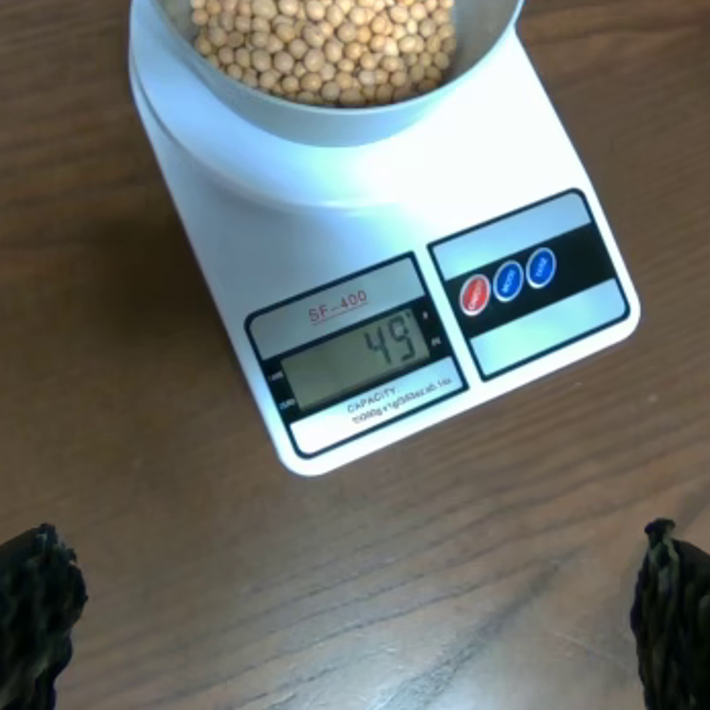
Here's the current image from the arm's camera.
What's the display's width? Answer in m. Format: JSON
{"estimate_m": 0.020}
Roughly how long would you say the display is? Answer in m. Format: JSON
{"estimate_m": 0.051}
Based on this photo, what's the distance between the bowl located at x=492, y=17 and the display located at x=379, y=348? Answer in m. Format: JSON
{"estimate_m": 0.116}
